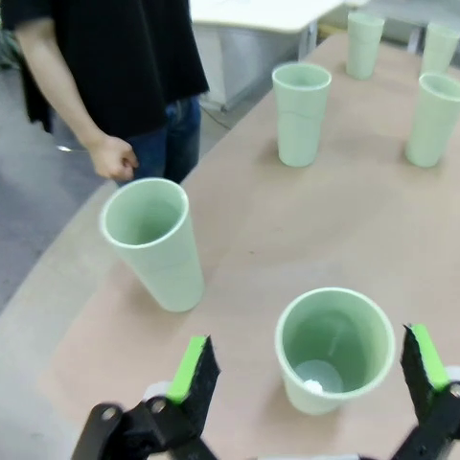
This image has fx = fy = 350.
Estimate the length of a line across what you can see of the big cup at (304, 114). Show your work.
True size ≈ 7.2 cm
Endpoints: (277, 114), (324, 114)
Size in the image = 324 − 277 = 47 px
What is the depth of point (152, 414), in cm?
9.0
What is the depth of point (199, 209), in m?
0.530
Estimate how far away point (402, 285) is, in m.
0.457
